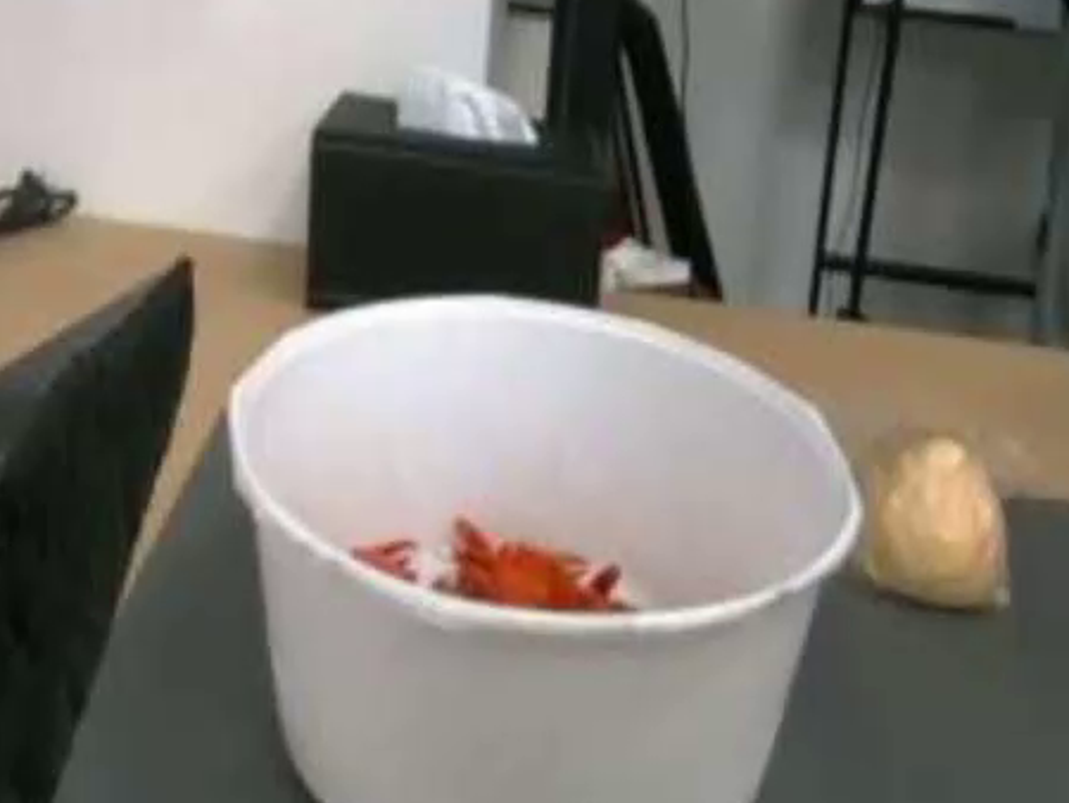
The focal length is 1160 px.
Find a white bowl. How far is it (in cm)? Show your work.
Location: (526, 756)
Endpoints: (239, 487), (785, 696)
Size in pixels = √((785 - 239)² + (696 - 487)²) = 585 px
True size ≈ 18.4 cm
Depth = focal length · true size / size in pixels = 1160 · 18.4 / 585 = 36.5 cm
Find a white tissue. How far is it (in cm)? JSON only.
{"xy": [447, 103], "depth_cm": 80.8}
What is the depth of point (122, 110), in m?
0.871
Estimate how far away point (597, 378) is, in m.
0.525
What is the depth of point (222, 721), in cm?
43.1
